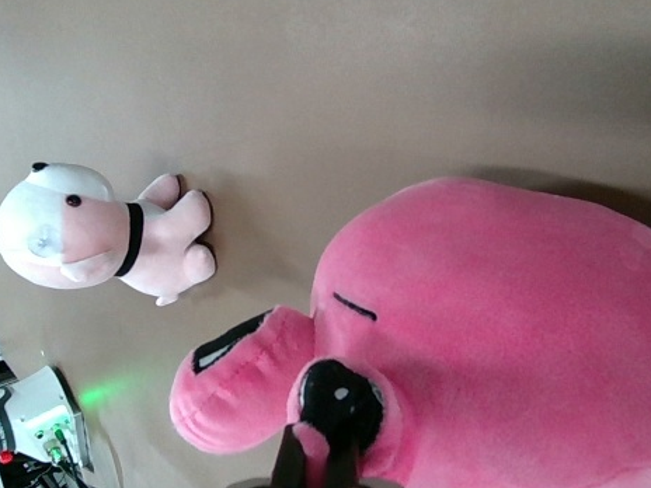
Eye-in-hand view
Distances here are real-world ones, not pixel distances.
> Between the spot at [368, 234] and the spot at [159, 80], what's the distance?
~424 millimetres.
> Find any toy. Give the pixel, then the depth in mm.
[522, 352], 170 millimetres
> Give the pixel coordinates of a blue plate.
Blue plate not visible.
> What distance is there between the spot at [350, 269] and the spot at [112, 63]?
~536 millimetres.
